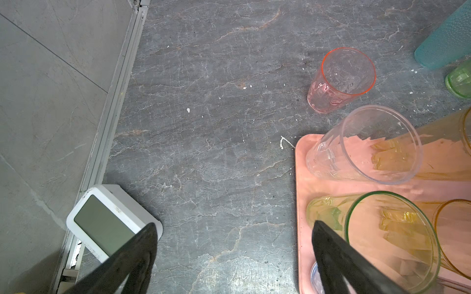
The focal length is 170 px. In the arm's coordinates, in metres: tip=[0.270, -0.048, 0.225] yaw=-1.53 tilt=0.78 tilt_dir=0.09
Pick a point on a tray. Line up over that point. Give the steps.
Tray: at (417, 190)
Spot straight below the gripper: (239, 209)
Offset right in the picture: about 0.318 m
Offset up in the picture: about 0.027 m
Picture right, in the arm's axes = (cos(yaw), sin(yaw)) = (cos(-1.53), sin(-1.53)) = (0.041, -0.999)
Picture up, in the arm's axes = (-sin(yaw), cos(yaw)) = (0.999, 0.041)
Move = offset right * picture right + offset up * picture up = 0.318 * (0.041, -0.999) + 0.027 * (0.999, 0.041) = (0.040, -0.317) m
Target = tip + move = (0.270, -0.048) + (0.040, -0.317) = (0.310, -0.365) m
Length of the move = sqrt(0.040^2 + (-0.317)^2) = 0.320 m
Lined up before the move (within 0.02 m)? 0.320 >= 0.02, so no
